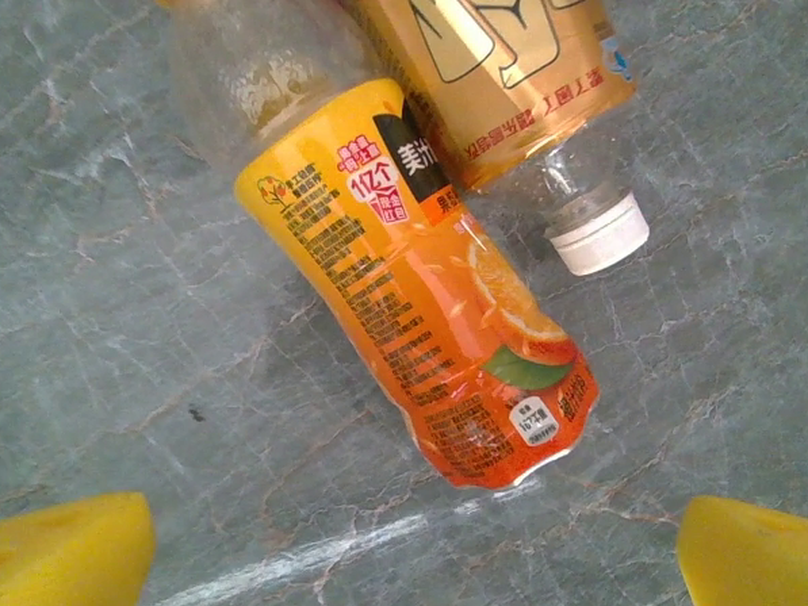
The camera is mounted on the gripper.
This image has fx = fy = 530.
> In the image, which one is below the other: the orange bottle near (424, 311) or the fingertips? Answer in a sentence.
The fingertips appear below the orange bottle near (424, 311) in the image.
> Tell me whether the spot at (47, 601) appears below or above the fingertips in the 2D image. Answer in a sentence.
The spot at (47, 601) appears below the fingertips in the 2D image.
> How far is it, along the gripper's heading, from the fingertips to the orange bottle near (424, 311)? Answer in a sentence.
Along the tool axis, the orange bottle near (424, 311) sits beyond the tool tip by 7.0 cm.
